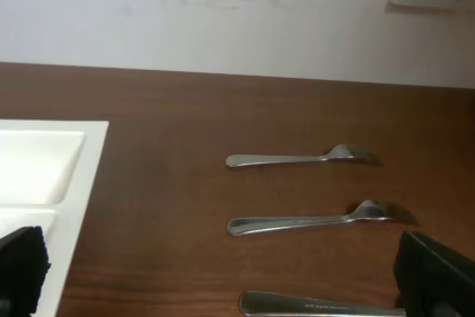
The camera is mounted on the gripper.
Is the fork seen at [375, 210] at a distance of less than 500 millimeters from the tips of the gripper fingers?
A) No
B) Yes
B

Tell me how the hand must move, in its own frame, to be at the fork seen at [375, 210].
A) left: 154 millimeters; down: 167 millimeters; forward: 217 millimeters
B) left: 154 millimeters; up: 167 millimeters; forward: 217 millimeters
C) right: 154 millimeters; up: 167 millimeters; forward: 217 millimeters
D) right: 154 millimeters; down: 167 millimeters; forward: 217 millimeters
D

